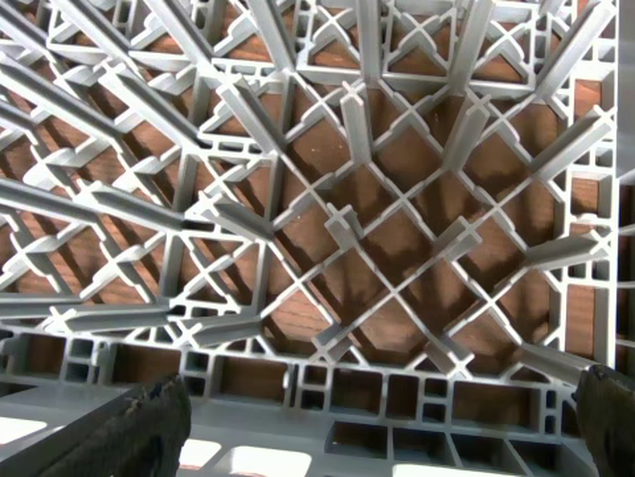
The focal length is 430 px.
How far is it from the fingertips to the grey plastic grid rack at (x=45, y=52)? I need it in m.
The grey plastic grid rack at (x=45, y=52) is 0.32 m away.
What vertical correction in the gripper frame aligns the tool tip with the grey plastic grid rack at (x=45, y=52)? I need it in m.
The TCP, moving up or down in the gripper's own frame to center on the grey plastic grid rack at (x=45, y=52), needs to go 0.06 m up.
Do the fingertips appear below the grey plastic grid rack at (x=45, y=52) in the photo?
Yes.
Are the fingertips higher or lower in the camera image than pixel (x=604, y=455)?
In the camera image, the fingertips appear higher than pixel (x=604, y=455).
